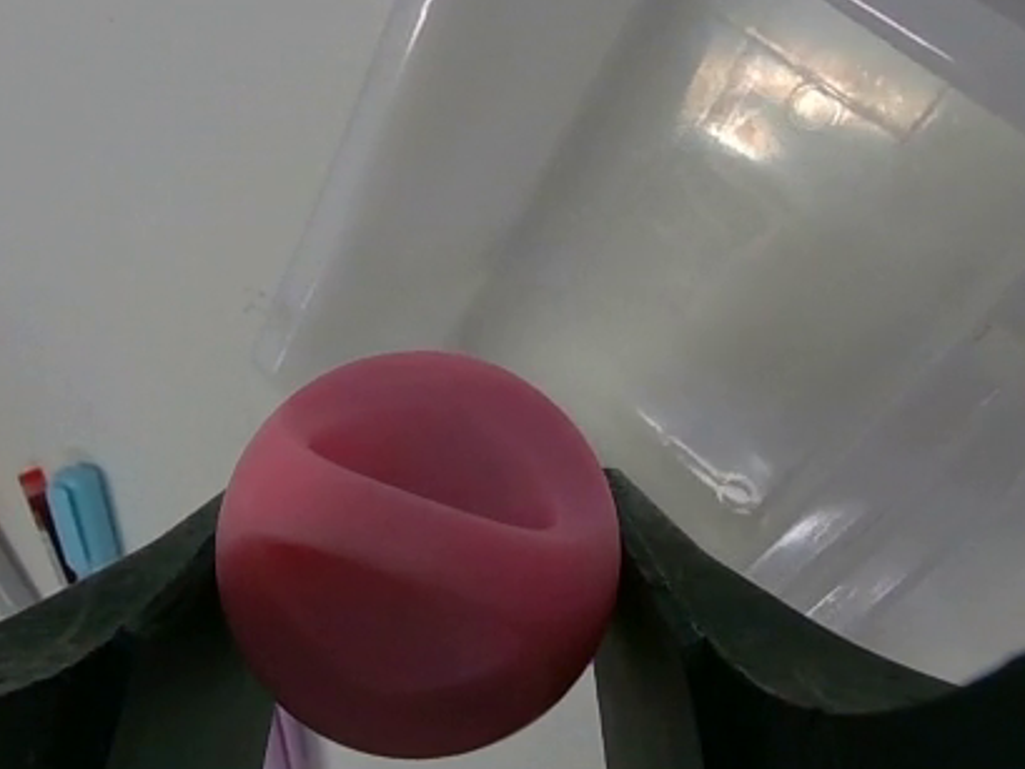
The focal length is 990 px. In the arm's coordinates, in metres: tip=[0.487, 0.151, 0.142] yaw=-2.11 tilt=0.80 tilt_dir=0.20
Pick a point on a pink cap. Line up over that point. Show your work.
Pink cap: pixel (419, 522)
Spot straight below the gripper: (733, 315)
Offset right in the image ~ 0.027 m (as if seen from straight overhead; perspective puts the point's pixel left of the landing spot)
Offset up in the image ~ 0.017 m (as if seen from straight overhead; perspective puts the point's pixel below the landing spot)
Image right, in the arm's axes = (cos(yaw), sin(yaw)) = (cos(-2.11), sin(-2.11)) = (-0.513, -0.858)
Image up, in the arm's axes = (-sin(yaw), cos(yaw)) = (0.858, -0.513)
Move = offset right * image right + offset up * image up = 0.027 * (-0.513, -0.858) + 0.017 * (0.858, -0.513) = (0.001, -0.032) m
Goal = tip + move = (0.487, 0.151) + (0.001, -0.032) = (0.488, 0.119) m
Distance to move = sqrt(0.001**2 + (-0.032)**2) = 0.032 m
Already lined up (within 0.02 m)? 0.032 >= 0.02, so no
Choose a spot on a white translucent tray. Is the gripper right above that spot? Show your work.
White translucent tray: pixel (687, 159)
Spot straight below the gripper: (733, 315)
Offset right in the image ~ -0.013 m
Offset up in the image ~ 0.038 m
Image right, in the arm's axes = (cos(yaw), sin(yaw)) = (cos(-2.11), sin(-2.11)) = (-0.513, -0.858)
Image up, in the arm's axes = (-sin(yaw), cos(yaw)) = (0.858, -0.513)
Move = offset right * image right + offset up * image up = -0.013 * (-0.513, -0.858) + 0.038 * (0.858, -0.513) = (0.039, -0.008) m
Goal = tip + move = (0.487, 0.151) + (0.039, -0.008) = (0.526, 0.143) m
Distance to move = sqrt(0.039**2 + (-0.008)**2) = 0.040 m
Lined up (within 0.02 m)? 0.040 >= 0.02, so no
